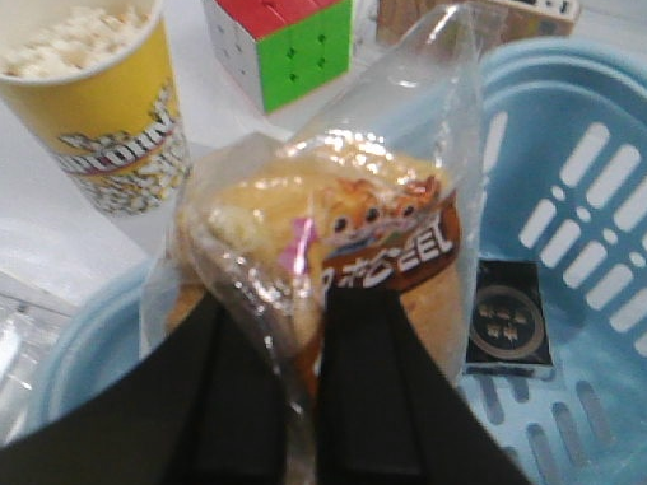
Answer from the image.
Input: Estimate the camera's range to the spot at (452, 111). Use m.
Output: ~0.144 m.
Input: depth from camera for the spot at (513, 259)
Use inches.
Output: ~17.5 in.
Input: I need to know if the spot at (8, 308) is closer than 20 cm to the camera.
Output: No.
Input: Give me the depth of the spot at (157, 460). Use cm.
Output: ~6.7 cm.
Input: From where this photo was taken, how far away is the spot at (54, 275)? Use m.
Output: ~0.465 m.
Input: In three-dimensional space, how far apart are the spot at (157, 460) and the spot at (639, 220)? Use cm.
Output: ~33.4 cm.
